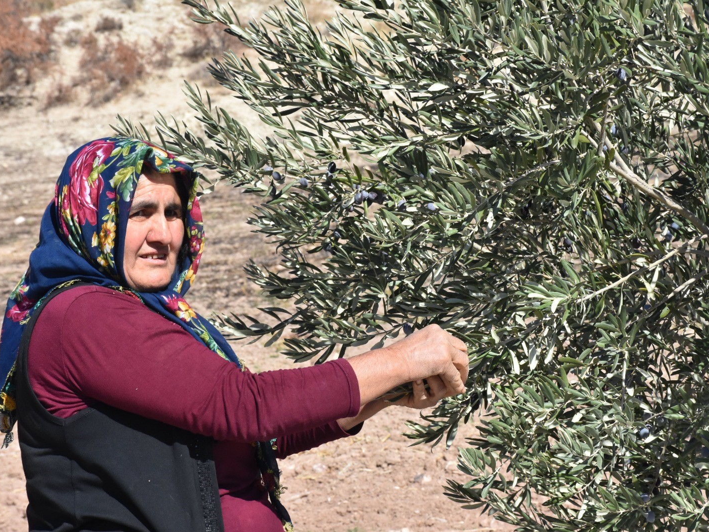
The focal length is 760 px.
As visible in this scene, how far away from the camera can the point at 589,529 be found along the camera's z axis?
6.85ft

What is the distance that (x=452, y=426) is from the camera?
2.12 metres

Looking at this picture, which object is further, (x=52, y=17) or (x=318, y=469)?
(x=52, y=17)

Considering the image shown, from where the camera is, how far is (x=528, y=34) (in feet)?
5.44

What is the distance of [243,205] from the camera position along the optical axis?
12.9 meters

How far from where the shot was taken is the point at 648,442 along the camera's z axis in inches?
79.6

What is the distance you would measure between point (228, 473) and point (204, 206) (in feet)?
37.4

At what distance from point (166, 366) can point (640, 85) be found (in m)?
1.46

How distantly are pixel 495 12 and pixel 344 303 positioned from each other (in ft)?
2.86

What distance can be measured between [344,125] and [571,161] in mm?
827

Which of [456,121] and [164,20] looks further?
[164,20]

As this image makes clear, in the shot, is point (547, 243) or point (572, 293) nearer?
point (572, 293)

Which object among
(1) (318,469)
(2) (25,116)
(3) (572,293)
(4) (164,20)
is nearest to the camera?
(3) (572,293)

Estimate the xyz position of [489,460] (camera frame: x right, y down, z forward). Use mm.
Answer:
(358, 518, 2018)

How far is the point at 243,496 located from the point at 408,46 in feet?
4.32

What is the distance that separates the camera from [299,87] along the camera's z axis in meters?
2.22

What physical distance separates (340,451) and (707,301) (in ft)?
12.3

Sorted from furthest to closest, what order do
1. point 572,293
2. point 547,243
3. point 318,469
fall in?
point 318,469, point 547,243, point 572,293

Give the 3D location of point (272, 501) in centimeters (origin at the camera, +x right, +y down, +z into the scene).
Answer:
(-25, 71, 229)

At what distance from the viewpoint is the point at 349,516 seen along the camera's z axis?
4680 mm

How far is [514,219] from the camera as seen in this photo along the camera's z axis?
209 centimetres

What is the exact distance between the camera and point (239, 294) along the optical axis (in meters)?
8.87

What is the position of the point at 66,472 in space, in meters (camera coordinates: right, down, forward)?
(-0.71, 0.51, 1.87)
